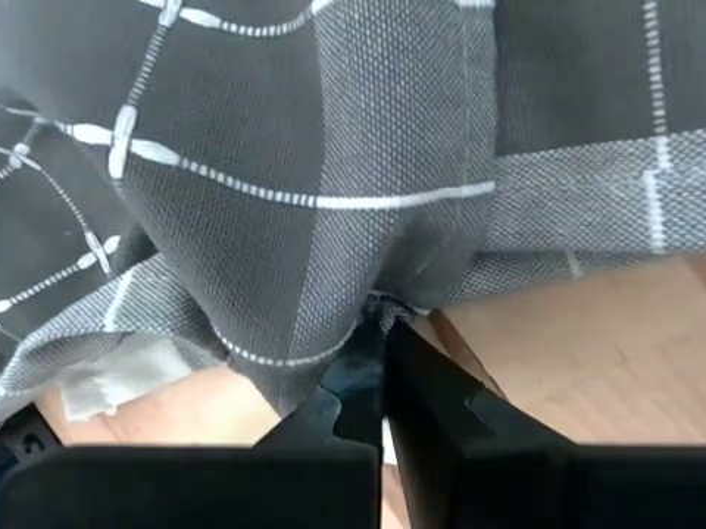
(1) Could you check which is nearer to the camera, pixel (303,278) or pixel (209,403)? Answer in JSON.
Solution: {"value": "pixel (303,278)"}
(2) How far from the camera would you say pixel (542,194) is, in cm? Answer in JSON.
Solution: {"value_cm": 8.5}
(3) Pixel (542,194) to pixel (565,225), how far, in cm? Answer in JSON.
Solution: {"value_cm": 0.7}
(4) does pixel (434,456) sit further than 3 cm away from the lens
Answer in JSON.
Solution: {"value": true}
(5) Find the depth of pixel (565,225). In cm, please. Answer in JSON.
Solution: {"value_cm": 8.6}
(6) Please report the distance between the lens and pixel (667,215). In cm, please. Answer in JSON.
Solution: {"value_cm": 7.9}
